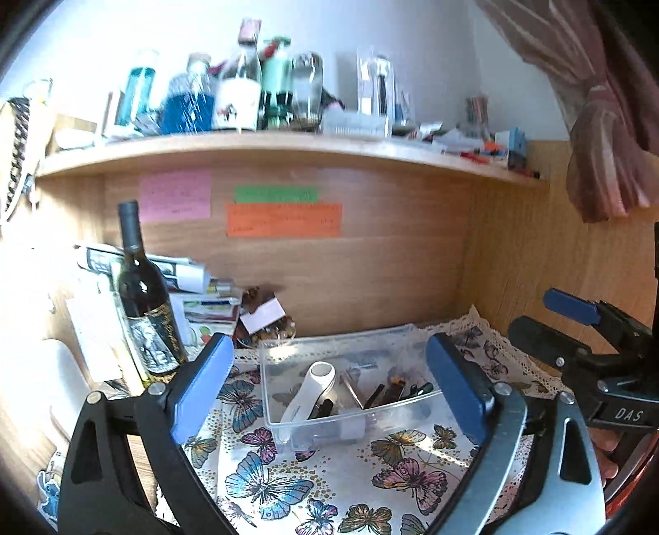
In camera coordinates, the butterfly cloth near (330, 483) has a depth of 20.5 cm.
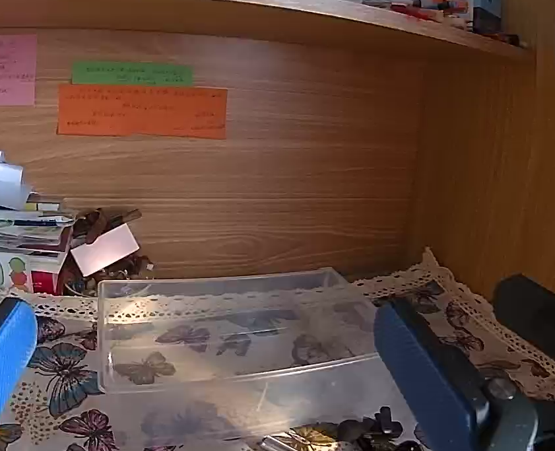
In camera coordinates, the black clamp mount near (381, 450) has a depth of 29.6 cm.
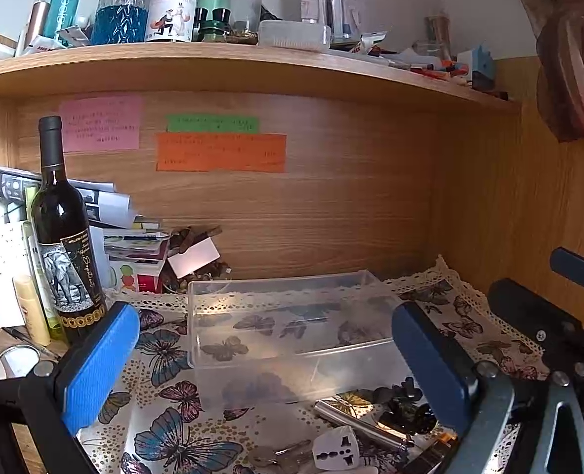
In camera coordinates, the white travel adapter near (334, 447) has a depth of 19.9 cm.
